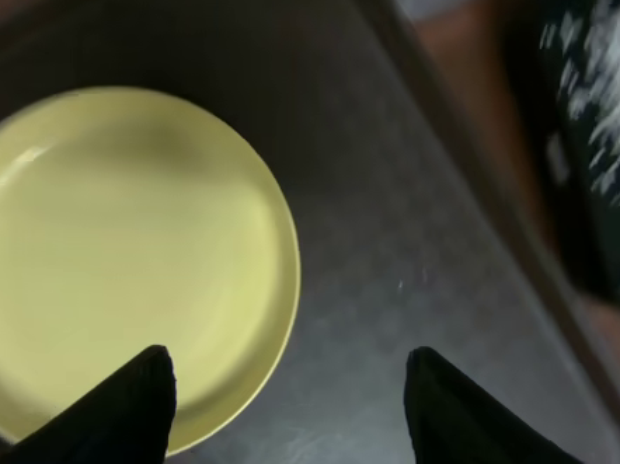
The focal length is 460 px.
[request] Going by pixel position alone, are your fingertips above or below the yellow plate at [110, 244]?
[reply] Below.
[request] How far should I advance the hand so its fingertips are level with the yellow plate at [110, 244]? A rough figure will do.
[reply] 14 centimeters.
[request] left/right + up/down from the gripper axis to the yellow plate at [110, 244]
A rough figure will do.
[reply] 9 centimeters left; 5 centimeters down.
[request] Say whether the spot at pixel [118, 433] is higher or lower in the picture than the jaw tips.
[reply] Lower.
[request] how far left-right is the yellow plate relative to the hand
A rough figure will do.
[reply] 9 centimeters left.
